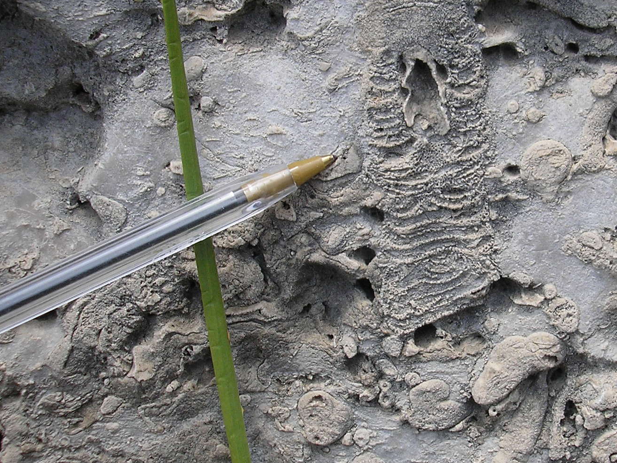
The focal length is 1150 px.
How long do you think the pebble embedded in rock at 515,365 is, in centimeters? Reply in plain English. That's around 2.5cm.
In the real world, how wide is the pebble embedded in rock at 515,365, in centimeters? Reply in plain English. Maybe 1.1cm.
distance from the ballpoint pen at 93,267 to the pebble embedded in rock at 515,365, in centimeters? Reply in plain English. About 10.3cm apart.
Let me know the depth of the ballpoint pen. Use centimeters. Reply in plain English. That's 25.7cm.
